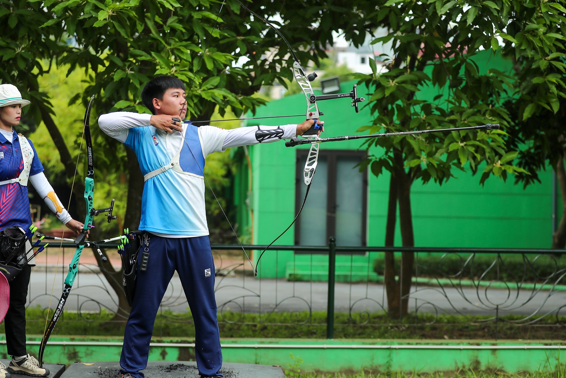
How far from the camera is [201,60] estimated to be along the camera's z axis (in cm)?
386

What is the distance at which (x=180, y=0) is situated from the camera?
13.6 ft

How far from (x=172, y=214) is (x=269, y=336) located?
2272 millimetres

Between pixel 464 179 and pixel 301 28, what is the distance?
665 cm

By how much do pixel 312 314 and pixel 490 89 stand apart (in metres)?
2.82

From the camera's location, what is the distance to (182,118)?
10.2ft

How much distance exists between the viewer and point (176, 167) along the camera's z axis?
3.02 meters

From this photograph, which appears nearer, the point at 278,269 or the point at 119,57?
the point at 119,57

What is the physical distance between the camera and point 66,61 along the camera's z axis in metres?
4.33

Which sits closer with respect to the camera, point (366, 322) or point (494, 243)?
point (366, 322)

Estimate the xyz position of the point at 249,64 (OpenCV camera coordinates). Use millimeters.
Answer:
(-280, -1056, 4823)

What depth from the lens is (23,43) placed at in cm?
438

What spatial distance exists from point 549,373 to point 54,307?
485 centimetres

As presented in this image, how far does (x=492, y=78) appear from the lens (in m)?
4.42

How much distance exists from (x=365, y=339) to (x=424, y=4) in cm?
266

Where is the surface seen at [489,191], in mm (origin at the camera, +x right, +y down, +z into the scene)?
(3838, 55, 10626)

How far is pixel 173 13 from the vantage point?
4.19m

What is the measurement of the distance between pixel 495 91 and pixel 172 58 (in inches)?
110

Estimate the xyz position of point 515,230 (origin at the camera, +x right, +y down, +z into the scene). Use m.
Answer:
(4.36, 0.78, 10.69)

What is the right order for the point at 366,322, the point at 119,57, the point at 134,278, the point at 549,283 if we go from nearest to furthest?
1. the point at 134,278
2. the point at 119,57
3. the point at 366,322
4. the point at 549,283

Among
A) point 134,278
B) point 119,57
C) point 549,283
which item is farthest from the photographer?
point 549,283

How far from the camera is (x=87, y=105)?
4.82 m

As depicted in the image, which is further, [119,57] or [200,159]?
[119,57]
